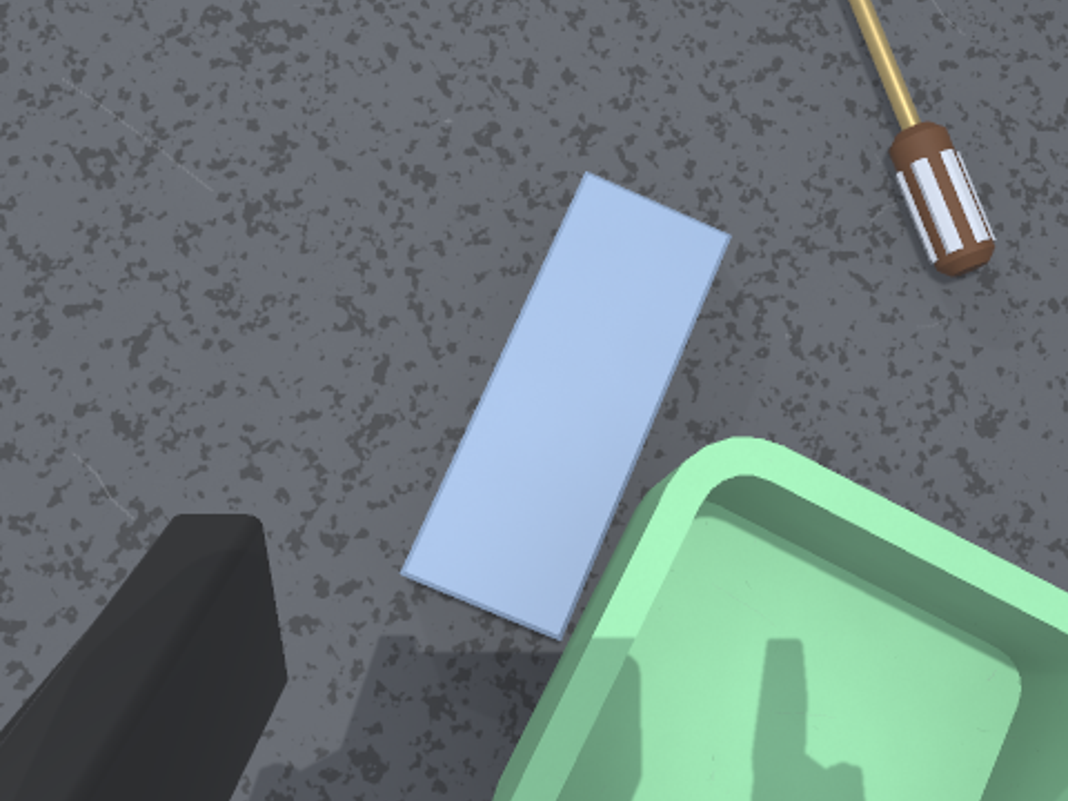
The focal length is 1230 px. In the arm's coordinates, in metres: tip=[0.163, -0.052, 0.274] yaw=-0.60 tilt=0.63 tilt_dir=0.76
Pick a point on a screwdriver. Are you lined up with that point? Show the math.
Screwdriver: pixel (922, 150)
Where the gripper would land if it went straight down: (584, 601)
Gap right in the picture ≈ 0.084 m
Gap up in the picture ≈ 0.116 m
Picture right, in the arm's axes = (cos(yaw), sin(yaw)) = (cos(-0.60), sin(-0.60)) = (0.825, -0.565)
Picture up, in the arm's axes = (-sin(yaw), cos(yaw)) = (0.565, 0.825)
Move = gap right * picture right + gap up * picture up = 0.084 * (0.825, -0.565) + 0.116 * (0.565, 0.825) = (0.135, 0.048) m
Target = tip + move = (0.163, -0.052) + (0.135, 0.048) = (0.298, -0.004) m
Distance to move = sqrt(0.135^2 + 0.048^2) = 0.143 m
Lined up (within 0.02 m)? 0.143 >= 0.02, so no
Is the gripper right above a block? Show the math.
Block: pixel (568, 408)
Where the gripper would land if it went straight down: (584, 601)
Gap right in the picture ≈ -0.006 m
Gap up in the picture ≈ 0.044 m
Picture right, in the arm's axes = (cos(yaw), sin(yaw)) = (cos(-0.60), sin(-0.60)) = (0.825, -0.565)
Picture up, in the arm's axes = (-sin(yaw), cos(yaw)) = (0.565, 0.825)
Move = gap right * picture right + gap up * picture up = -0.006 * (0.825, -0.565) + 0.044 * (0.565, 0.825) = (0.020, 0.040) m
Target = tip + move = (0.163, -0.052) + (0.020, 0.040) = (0.183, -0.012) m
Distance to move = sqrt(0.020^2 + 0.040^2) = 0.045 m
Lined up (within 0.02 m)? 0.045 >= 0.02, so no
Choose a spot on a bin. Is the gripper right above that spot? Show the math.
Bin: pixel (824, 701)
Where the gripper would land if it went straight down: (584, 601)
Gap right in the picture ≈ 0.059 m
Gap up in the picture ≈ -0.024 m
Picture right, in the arm's axes = (cos(yaw), sin(yaw)) = (cos(-0.60), sin(-0.60)) = (0.825, -0.565)
Picture up, in the arm's axes = (-sin(yaw), cos(yaw)) = (0.565, 0.825)
Move = gap right * picture right + gap up * picture up = 0.059 * (0.825, -0.565) + (-0.024) * (0.565, 0.825) = (0.035, -0.053) m
Target = tip + move = (0.163, -0.052) + (0.035, -0.053) = (0.198, -0.105) m
Distance to move = sqrt(0.035^2 + (-0.053)^2) = 0.064 m
Lined up (within 0.02 m)? 0.064 >= 0.02, so no
